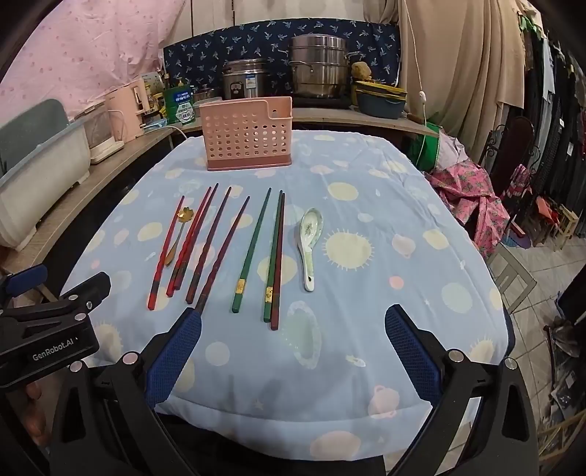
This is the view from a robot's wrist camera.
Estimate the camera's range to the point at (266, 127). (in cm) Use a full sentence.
The estimated depth of the point at (266, 127) from the camera is 40.3 centimetres.
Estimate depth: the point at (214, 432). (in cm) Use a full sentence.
The range from the camera to the point at (214, 432) is 14.0 centimetres.
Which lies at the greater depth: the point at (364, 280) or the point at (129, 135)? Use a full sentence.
From the camera's viewpoint, the farther of the point at (364, 280) and the point at (129, 135) is the point at (129, 135).
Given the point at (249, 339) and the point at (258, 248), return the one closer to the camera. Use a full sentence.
In the depth comparison of the point at (249, 339) and the point at (258, 248), the closer one is the point at (249, 339).
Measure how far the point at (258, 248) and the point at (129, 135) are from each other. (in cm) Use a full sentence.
The real-world distance between the point at (258, 248) and the point at (129, 135) is approximately 82.1 centimetres.
